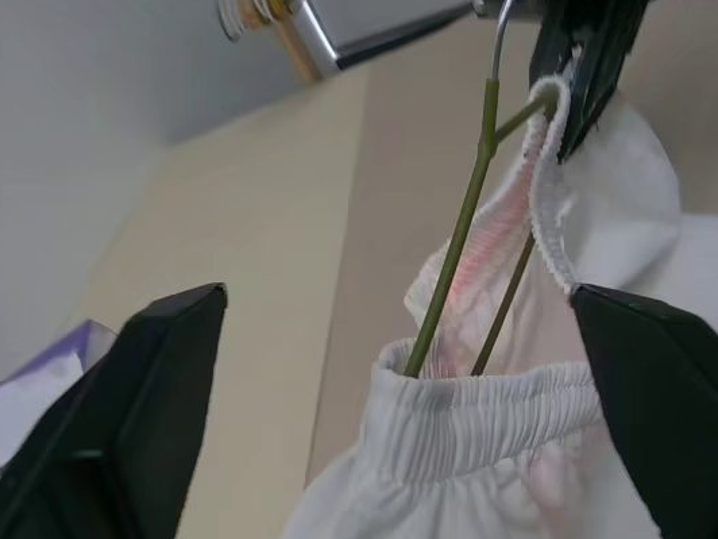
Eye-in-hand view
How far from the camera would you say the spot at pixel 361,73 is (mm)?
Approximately 754 millimeters.
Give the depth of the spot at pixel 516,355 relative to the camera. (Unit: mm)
About 306 millimeters.
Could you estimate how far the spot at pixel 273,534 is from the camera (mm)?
Maybe 318 millimeters.
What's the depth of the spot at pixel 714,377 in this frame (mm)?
Somewhere near 69 millimeters.
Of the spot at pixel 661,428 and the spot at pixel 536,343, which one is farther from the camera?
Looks like the spot at pixel 536,343.
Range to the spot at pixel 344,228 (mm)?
Somewhere near 502 millimeters.
